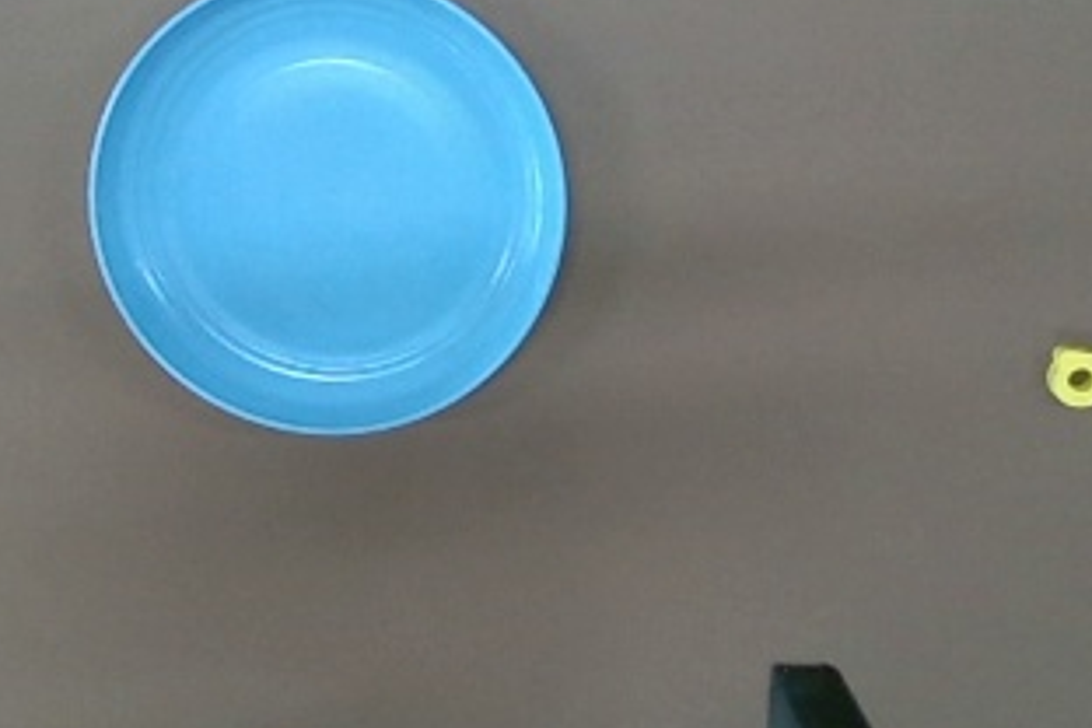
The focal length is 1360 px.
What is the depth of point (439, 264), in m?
0.581
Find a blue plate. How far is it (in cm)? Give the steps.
Position in the image: (327, 166)
Edges: (92, 199), (565, 199)
Apparent span = 565 - 92 = 473 px
Actual span ~ 19.6 cm
Distance from the camera = focal length * actual span / apparent span = 1360 * 19.6 / 473 = 56.4 cm
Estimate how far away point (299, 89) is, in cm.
57.2
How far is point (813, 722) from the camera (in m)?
0.133
